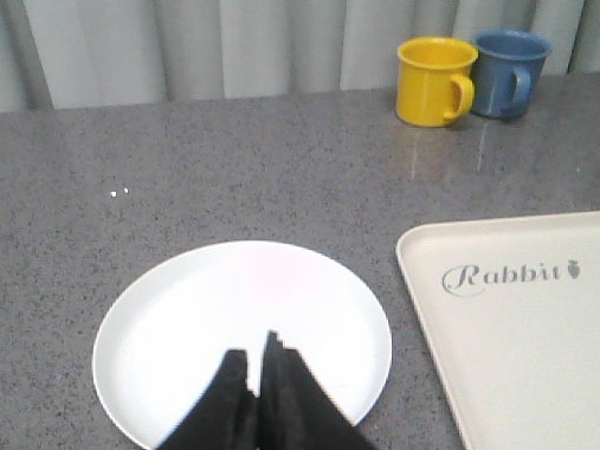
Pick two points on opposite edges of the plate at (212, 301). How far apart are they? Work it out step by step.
True span ≈ 18.6 cm
Opposite edges: (93, 358), (388, 320)
Span in the image = √((388 − 93)² + (358 − 320)²) = 297 px
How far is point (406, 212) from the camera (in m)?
0.488
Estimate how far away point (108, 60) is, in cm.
63.8
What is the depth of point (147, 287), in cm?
41.2
